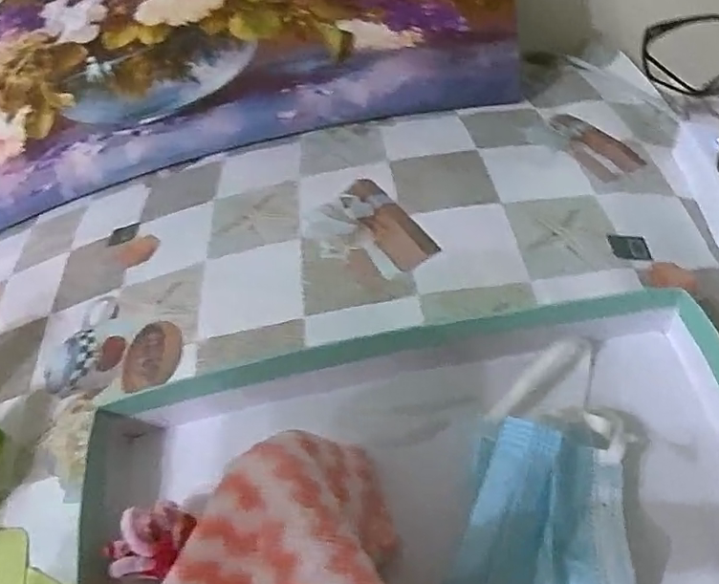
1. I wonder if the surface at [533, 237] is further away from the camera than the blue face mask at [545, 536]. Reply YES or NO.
YES
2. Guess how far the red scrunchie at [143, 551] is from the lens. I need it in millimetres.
213 millimetres
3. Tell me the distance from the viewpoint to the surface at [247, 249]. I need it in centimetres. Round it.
37 centimetres
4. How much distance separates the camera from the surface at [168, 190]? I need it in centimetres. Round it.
45 centimetres
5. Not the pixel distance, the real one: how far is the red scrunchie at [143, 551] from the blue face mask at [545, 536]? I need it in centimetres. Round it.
16 centimetres
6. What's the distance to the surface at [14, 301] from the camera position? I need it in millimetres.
403 millimetres
